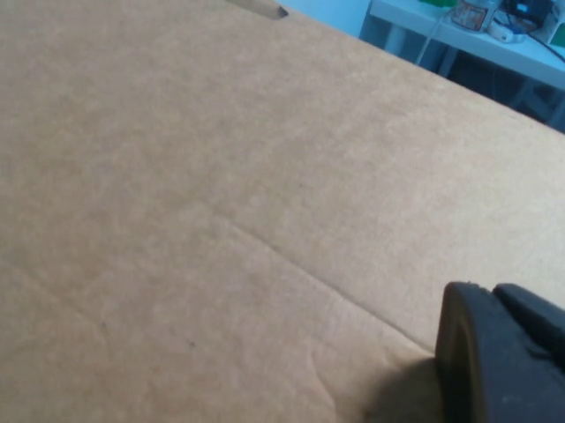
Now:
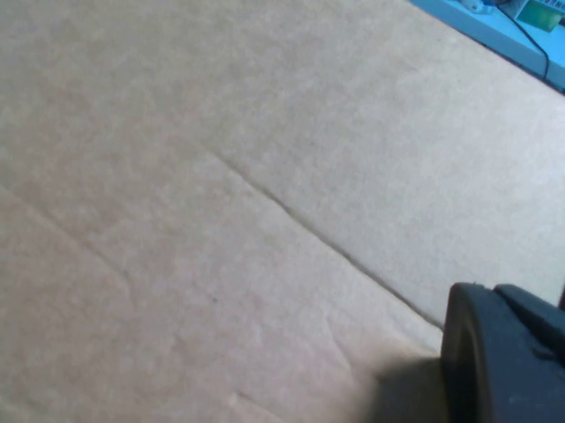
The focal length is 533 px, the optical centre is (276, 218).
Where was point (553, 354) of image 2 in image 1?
on the gripper
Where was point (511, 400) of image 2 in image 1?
on the gripper
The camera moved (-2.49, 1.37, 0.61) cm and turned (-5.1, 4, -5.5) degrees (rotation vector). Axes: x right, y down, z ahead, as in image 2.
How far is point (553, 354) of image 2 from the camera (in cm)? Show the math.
Same point in image 1: it moves with the camera, so can't triangulate
Estimated depth ≈ 8.8 cm
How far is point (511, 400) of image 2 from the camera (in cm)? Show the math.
Same point in image 1: it moves with the camera, so can't triangulate
Estimated depth ≈ 7.4 cm
